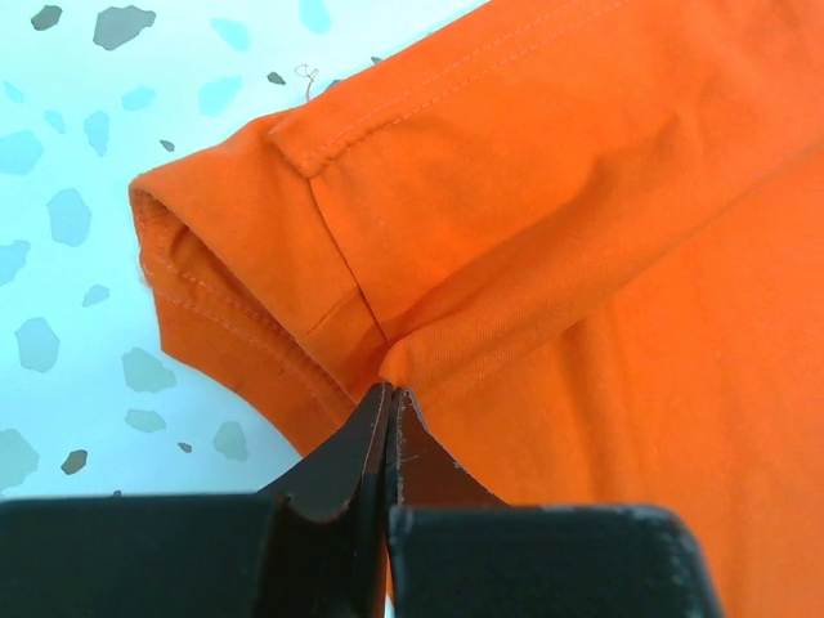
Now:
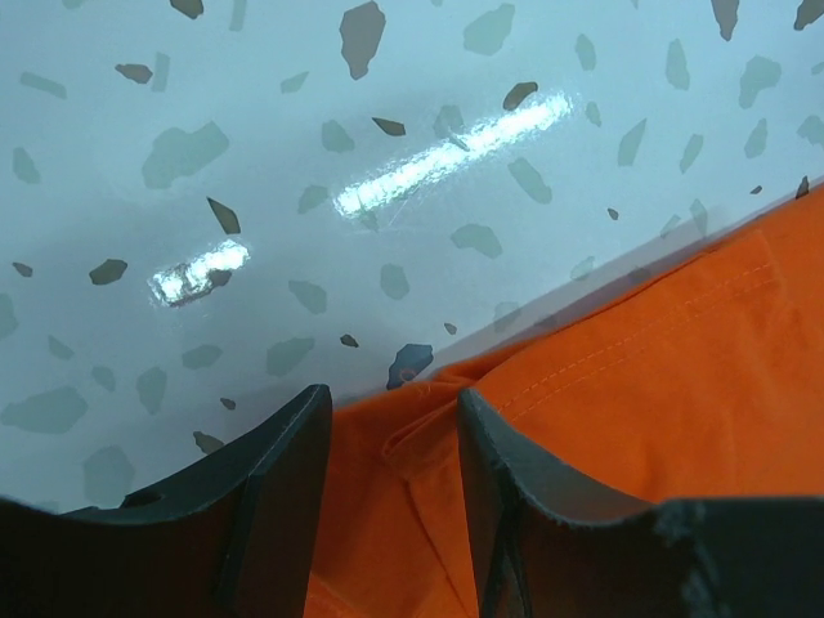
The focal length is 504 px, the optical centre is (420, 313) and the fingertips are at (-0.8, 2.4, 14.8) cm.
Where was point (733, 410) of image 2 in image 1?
[693, 103]
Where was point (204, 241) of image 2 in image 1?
out of view
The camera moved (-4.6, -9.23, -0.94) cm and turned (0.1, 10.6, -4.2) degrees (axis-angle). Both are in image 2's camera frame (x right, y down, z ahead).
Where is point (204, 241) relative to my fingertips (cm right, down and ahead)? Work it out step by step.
Same point in image 1: out of view, so can't triangulate
Depth ≈ 14.8 cm
Right of the camera = (x - centre x) * depth / focal length = (204 - 420) * 14.8 / 504 = -6.3 cm
Down from the camera = (y - centre y) * depth / focal length = (241 - 313) * 14.8 / 504 = -2.1 cm
Offset = (right, down, depth) - fingertips = (-6.3, -2.1, 14.8) - (-0.8, 2.4, 14.8) = (-5.5, -4.5, 0.0) cm
Would closing now pinch that exact spot? no
